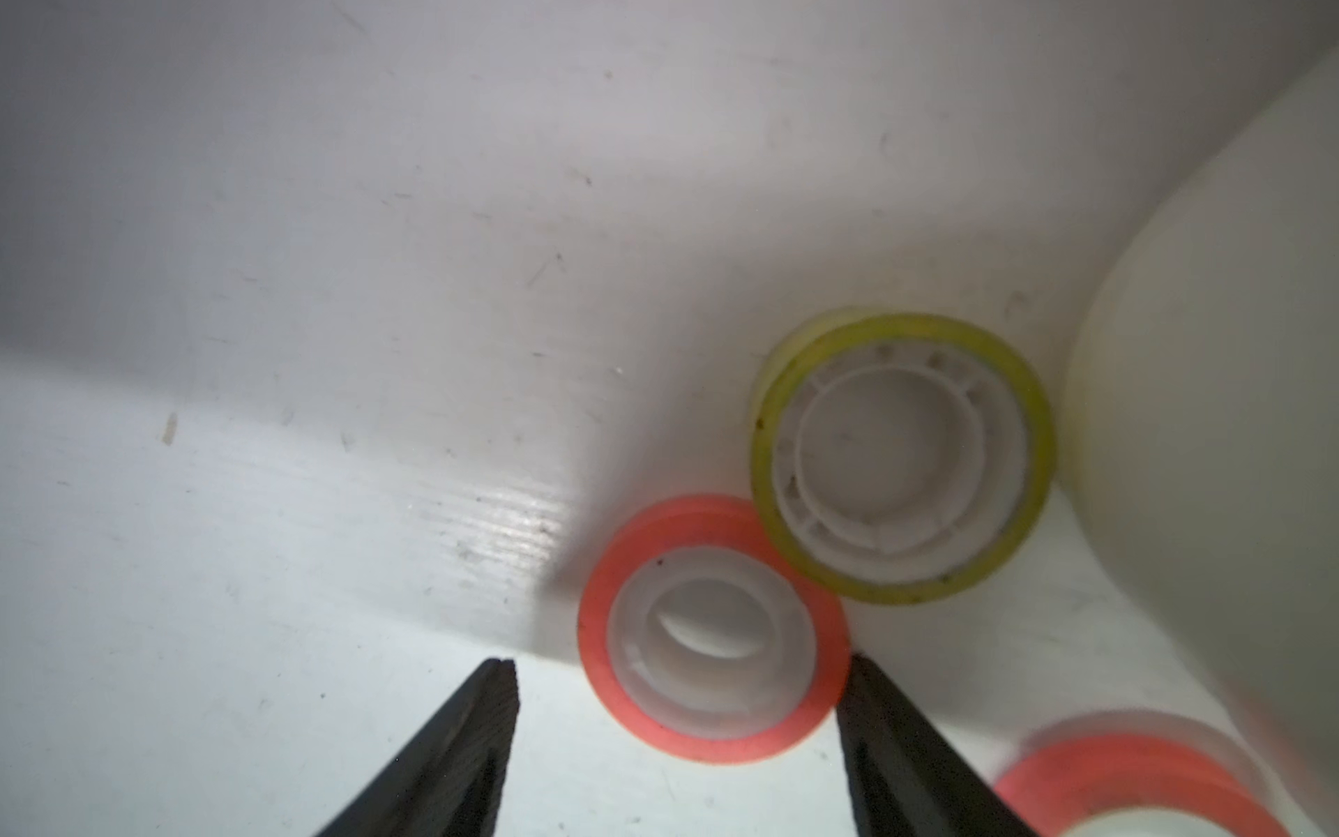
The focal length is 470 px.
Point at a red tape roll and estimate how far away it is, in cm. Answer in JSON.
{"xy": [704, 518], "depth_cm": 8.6}
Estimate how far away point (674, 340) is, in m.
0.09
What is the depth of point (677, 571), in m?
0.09
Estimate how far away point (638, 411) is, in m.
0.09
